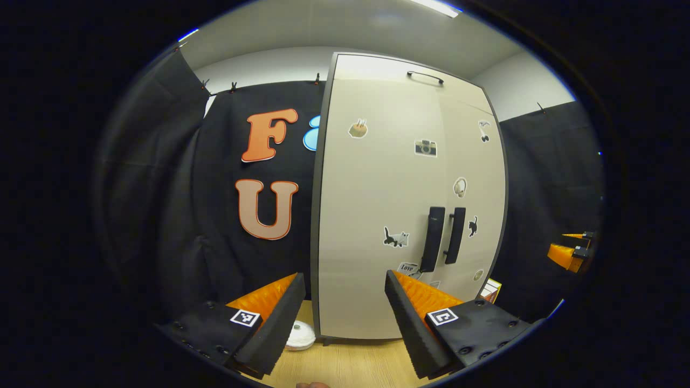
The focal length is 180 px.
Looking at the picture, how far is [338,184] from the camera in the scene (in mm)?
340

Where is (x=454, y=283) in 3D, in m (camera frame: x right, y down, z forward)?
(0.301, 0.272, 0.347)

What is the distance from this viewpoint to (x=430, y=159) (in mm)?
348

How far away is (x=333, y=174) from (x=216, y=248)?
2.782ft

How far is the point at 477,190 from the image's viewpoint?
355 mm

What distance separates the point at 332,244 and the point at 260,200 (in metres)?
0.588

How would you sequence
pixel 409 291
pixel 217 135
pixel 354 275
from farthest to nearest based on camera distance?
1. pixel 217 135
2. pixel 354 275
3. pixel 409 291

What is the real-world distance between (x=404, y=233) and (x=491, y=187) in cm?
31.4

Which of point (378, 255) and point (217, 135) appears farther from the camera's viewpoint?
point (217, 135)

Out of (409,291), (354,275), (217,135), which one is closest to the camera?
(409,291)

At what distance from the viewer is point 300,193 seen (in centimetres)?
78.9

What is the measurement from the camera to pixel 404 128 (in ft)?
1.147

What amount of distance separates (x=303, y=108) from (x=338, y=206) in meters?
0.823

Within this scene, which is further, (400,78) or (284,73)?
(284,73)

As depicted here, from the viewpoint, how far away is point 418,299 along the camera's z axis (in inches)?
3.54

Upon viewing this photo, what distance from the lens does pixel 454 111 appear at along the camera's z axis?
0.364 meters

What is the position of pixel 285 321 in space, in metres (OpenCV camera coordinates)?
(-0.039, 0.094, 0.080)

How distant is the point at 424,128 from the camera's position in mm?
352

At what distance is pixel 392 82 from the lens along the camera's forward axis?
0.365m

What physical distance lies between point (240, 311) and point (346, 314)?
0.388 m

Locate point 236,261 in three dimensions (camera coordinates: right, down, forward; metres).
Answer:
(-0.610, 0.414, 0.766)

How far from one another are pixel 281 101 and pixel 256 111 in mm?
169

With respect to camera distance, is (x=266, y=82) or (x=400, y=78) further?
(x=266, y=82)
